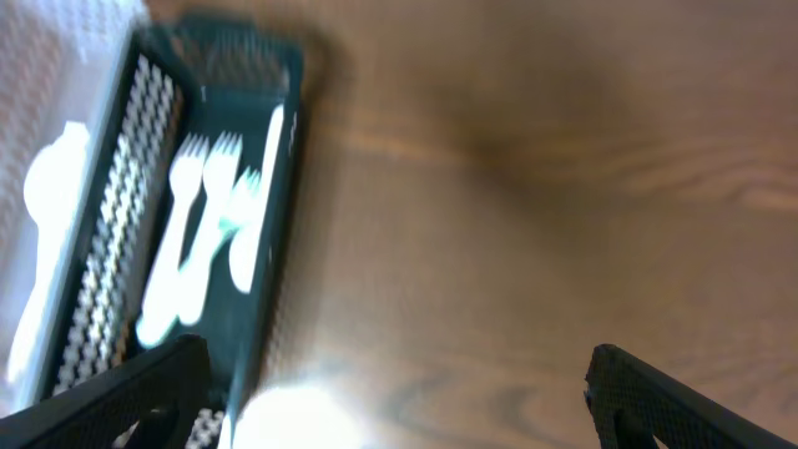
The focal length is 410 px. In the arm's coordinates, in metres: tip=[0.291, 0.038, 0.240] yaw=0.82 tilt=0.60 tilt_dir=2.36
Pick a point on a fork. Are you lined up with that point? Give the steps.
Fork: pixel (242, 201)
Going straight down, the gripper lands at: (389, 315)
Offset right in the image: about -0.127 m
Offset up in the image: about 0.095 m
Image right, in the arm's axes = (cos(yaw), sin(yaw)) = (cos(0.82), sin(0.82)) = (0.682, 0.731)
Image up, in the arm's axes = (-sin(yaw), cos(yaw)) = (-0.731, 0.682)
Move = offset right * image right + offset up * image up = -0.127 * (0.682, 0.731) + 0.095 * (-0.731, 0.682) = (-0.156, -0.028) m
Target = tip + move = (0.291, 0.038) + (-0.156, -0.028) = (0.135, 0.010) m
Length of the move = sqrt((-0.156)^2 + (-0.028)^2) = 0.158 m
Lined up (within 0.02 m)? 0.158 >= 0.02, so no
